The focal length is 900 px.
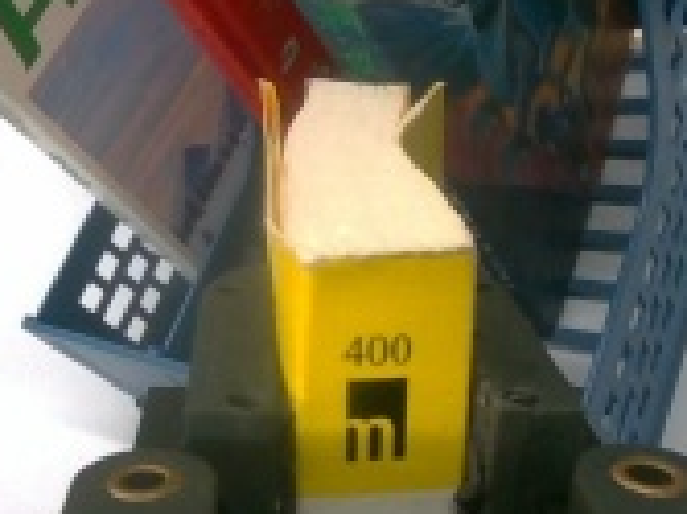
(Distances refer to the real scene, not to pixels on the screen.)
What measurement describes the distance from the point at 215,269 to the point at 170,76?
0.269 feet

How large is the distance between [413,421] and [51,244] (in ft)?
1.706

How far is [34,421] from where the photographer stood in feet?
1.611

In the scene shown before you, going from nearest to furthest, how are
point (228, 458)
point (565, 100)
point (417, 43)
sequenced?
point (228, 458)
point (417, 43)
point (565, 100)

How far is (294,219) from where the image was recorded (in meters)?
0.085

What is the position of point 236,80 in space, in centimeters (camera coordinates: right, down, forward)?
(-3.3, -5.4, 27.5)

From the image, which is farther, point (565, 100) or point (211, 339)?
point (565, 100)

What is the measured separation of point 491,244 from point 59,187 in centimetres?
36.5

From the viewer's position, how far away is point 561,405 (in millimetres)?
81

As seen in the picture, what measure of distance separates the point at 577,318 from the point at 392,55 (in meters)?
0.176

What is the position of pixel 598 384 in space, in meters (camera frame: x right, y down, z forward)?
(0.076, 0.038, 0.275)

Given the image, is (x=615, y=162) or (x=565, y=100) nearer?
(x=565, y=100)

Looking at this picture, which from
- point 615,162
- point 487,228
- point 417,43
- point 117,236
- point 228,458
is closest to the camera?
point 228,458

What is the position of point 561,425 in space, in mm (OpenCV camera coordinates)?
(19, 15, 80)

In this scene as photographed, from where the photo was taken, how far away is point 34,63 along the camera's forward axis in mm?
295

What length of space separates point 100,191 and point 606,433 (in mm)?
196

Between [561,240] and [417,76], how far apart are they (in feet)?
0.458

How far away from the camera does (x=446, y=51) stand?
0.908ft

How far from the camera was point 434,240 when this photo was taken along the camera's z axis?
80mm

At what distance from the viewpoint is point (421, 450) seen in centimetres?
8.3

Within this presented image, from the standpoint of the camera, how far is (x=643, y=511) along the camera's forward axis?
2.77 inches

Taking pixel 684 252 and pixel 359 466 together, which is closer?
pixel 359 466

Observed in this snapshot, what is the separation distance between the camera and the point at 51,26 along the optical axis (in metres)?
0.298
